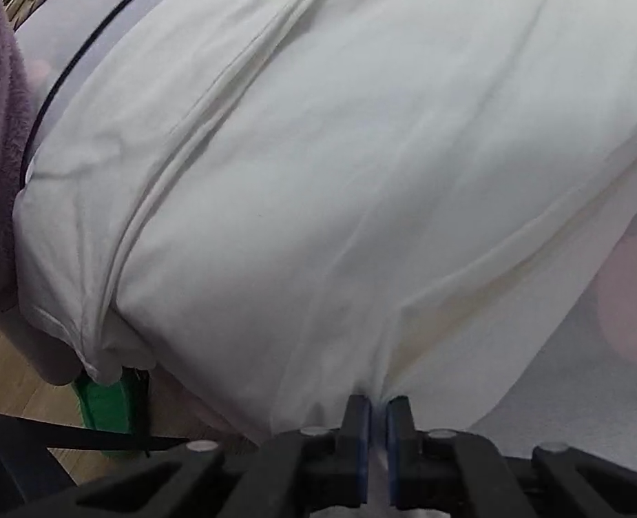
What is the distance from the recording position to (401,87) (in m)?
0.273

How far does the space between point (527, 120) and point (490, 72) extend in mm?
39

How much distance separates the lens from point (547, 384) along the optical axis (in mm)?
190

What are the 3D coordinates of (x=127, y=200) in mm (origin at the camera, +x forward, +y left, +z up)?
(276, 108, 33)

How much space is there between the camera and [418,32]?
11.49 inches

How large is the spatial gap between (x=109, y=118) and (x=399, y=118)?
18.1 cm

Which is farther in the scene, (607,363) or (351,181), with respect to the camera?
(351,181)

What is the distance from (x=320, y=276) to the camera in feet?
0.761

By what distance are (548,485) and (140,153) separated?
276 mm

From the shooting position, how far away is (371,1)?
314 mm

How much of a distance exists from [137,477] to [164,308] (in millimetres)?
179

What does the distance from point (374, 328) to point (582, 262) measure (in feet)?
0.294

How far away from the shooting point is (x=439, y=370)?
0.546 ft

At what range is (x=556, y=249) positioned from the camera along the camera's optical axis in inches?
6.72

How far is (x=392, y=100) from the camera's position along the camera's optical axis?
270 mm

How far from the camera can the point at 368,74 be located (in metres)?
0.283

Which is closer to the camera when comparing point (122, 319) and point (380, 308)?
point (380, 308)

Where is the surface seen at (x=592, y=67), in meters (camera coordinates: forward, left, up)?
(0.255, -0.155, 0.114)

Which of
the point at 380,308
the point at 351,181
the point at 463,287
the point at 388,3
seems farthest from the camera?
the point at 388,3

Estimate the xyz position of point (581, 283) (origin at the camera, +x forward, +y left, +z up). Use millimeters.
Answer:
(176, -98, -8)

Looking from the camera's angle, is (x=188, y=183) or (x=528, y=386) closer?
(x=528, y=386)

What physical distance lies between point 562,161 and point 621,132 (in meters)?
0.042

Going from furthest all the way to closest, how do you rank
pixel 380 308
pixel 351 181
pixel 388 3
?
1. pixel 388 3
2. pixel 351 181
3. pixel 380 308
